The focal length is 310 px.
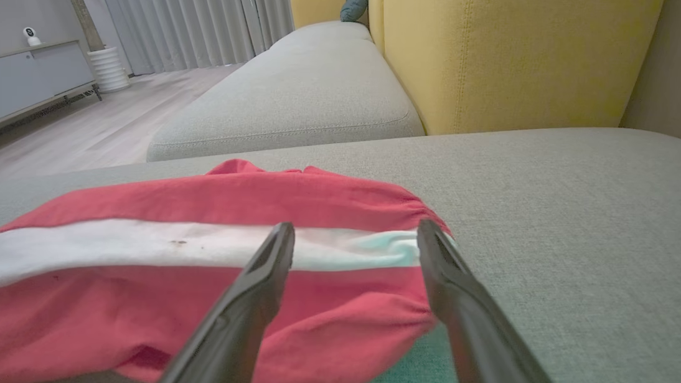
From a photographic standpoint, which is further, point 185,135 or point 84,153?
point 84,153

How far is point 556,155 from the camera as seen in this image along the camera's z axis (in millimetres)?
302

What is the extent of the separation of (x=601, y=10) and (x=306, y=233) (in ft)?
1.683

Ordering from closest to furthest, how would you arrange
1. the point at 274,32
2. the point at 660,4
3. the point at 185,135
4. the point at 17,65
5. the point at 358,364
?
the point at 358,364, the point at 660,4, the point at 185,135, the point at 17,65, the point at 274,32

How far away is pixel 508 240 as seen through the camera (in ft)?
0.662

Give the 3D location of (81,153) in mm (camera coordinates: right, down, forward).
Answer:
(-1336, -196, 1606)

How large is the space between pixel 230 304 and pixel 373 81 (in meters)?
0.712

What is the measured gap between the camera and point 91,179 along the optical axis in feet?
1.232

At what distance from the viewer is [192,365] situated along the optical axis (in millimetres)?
58

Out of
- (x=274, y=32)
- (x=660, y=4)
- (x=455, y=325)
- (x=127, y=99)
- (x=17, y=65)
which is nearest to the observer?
(x=455, y=325)

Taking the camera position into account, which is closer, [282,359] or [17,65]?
[282,359]

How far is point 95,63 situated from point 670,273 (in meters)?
3.706

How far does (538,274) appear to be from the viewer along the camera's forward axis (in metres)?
0.175

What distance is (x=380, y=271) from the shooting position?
0.455ft

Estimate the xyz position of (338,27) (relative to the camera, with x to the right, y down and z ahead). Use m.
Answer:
(-0.008, -1.043, 1.990)

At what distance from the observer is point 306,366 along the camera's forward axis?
0.118 meters

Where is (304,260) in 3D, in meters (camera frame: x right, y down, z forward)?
(-0.016, 0.031, 0.138)

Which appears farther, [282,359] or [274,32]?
[274,32]

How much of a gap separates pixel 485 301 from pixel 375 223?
82 mm

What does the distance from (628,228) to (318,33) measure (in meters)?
1.821

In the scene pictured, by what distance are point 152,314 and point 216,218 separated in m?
0.049

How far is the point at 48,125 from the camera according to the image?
2.184 meters

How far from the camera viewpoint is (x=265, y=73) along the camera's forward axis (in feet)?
2.770
